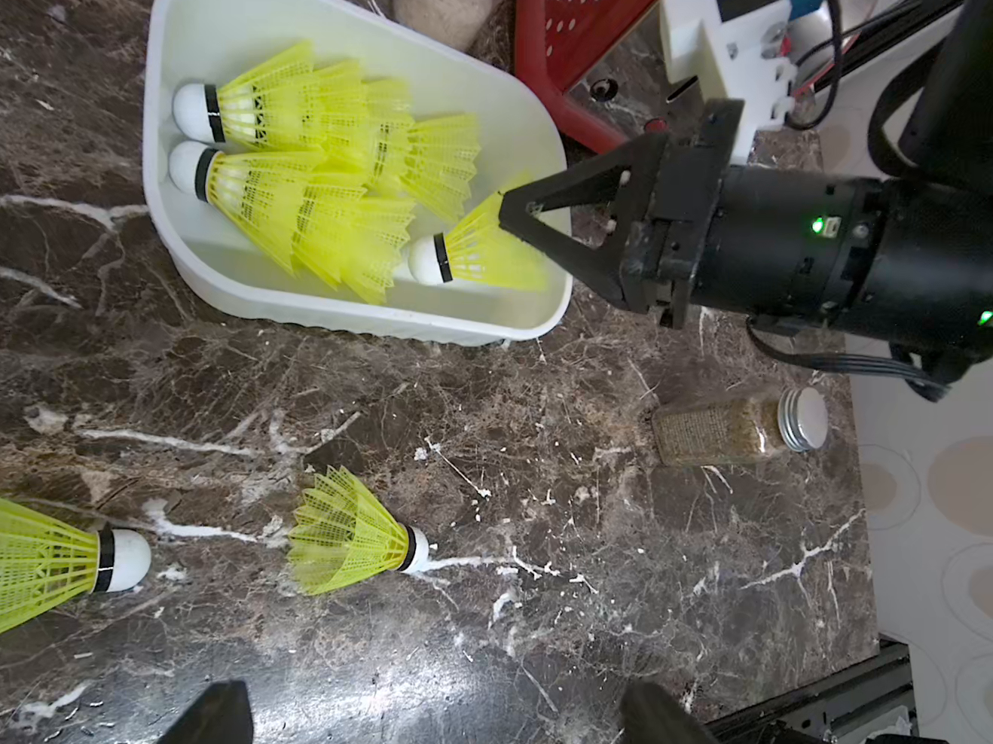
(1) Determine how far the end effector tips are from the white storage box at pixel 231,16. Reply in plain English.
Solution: 31.4cm, roughly.
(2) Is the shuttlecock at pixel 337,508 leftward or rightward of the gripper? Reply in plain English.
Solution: Going by the photo, left.
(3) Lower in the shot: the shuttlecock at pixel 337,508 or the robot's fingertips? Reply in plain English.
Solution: In the shot, the robot's fingertips appear lower than the shuttlecock at pixel 337,508.
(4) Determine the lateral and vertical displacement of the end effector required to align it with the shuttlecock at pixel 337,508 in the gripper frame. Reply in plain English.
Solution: Shift 5.7cm left and 9.4cm down.
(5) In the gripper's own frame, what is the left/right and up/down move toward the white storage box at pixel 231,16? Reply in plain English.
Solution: You'd move 10.3cm left and 14.4cm up.
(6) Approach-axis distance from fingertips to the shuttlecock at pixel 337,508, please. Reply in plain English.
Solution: Close to 18.6cm.
